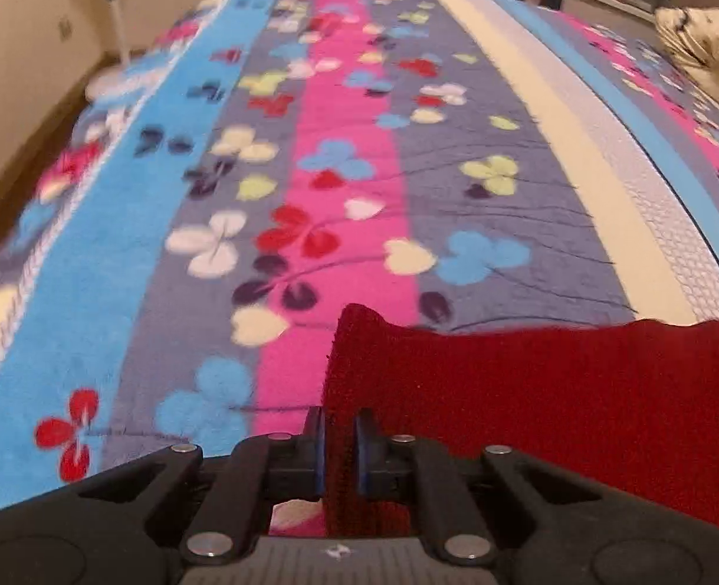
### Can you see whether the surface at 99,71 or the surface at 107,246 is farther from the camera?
the surface at 99,71

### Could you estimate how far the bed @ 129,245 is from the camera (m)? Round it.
0.34 m

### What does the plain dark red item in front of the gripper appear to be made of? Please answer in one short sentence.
It appears to be made of soft fabric.

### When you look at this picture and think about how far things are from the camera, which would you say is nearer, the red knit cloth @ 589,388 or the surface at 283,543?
the surface at 283,543

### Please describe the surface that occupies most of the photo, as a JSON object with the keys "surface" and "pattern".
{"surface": "bedspread or blanket", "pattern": "multicoloured stripes with flowers and hearts"}

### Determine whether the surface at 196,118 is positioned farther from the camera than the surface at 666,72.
no

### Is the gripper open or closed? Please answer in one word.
Closed

